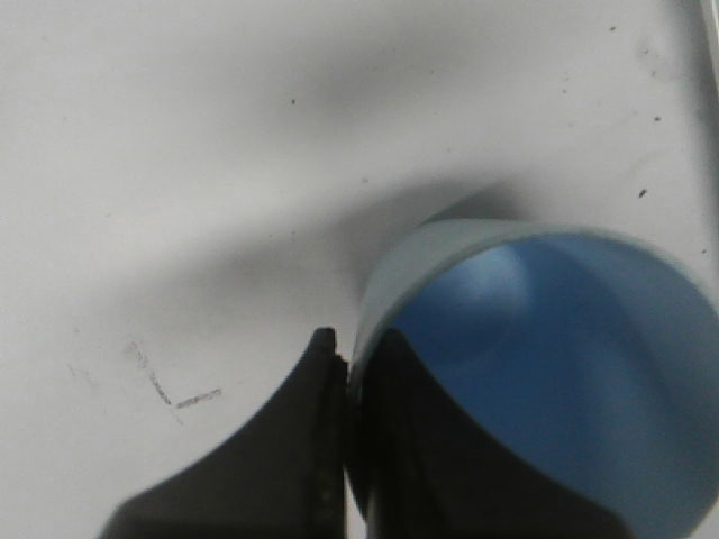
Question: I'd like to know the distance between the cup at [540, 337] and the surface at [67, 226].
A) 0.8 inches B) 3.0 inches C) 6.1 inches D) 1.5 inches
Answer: C)

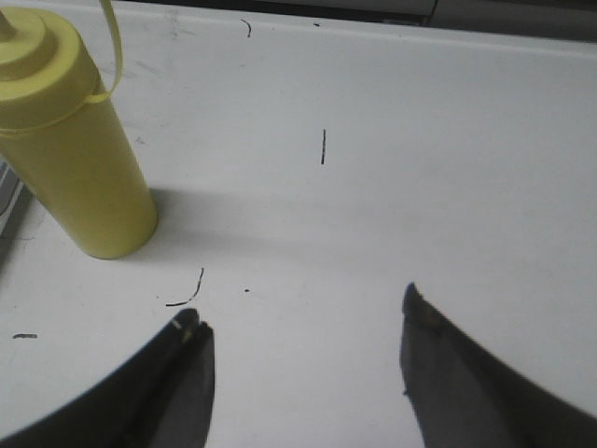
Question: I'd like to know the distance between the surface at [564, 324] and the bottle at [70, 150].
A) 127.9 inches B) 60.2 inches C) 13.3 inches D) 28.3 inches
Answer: C)

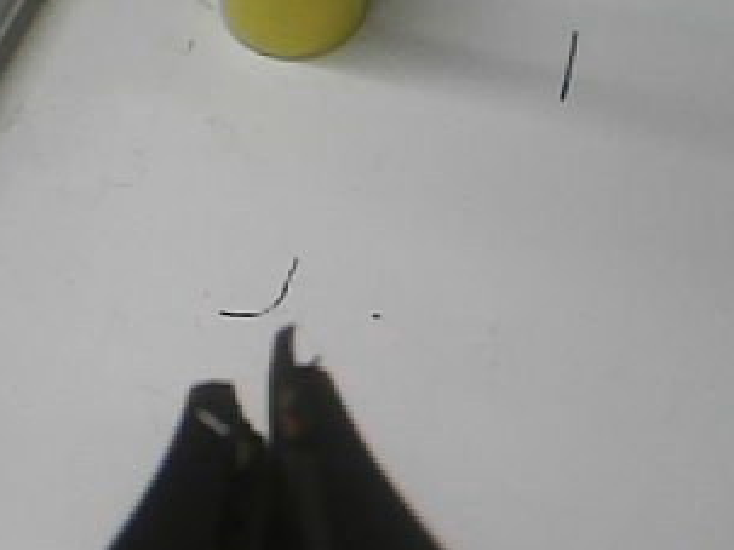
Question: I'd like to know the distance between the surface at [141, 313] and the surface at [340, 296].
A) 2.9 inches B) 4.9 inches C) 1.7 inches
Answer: A)

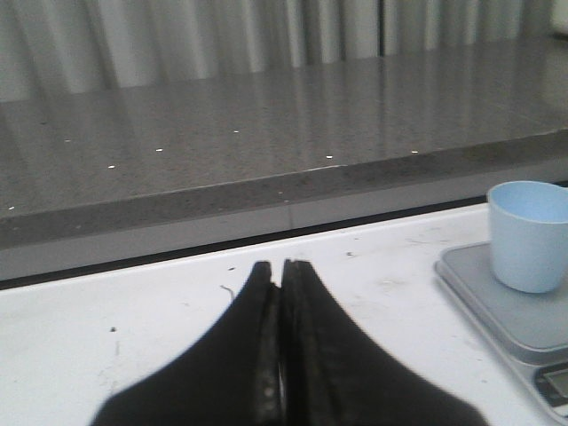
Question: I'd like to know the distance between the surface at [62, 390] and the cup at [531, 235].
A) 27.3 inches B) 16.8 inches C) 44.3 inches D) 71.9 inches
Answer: B)

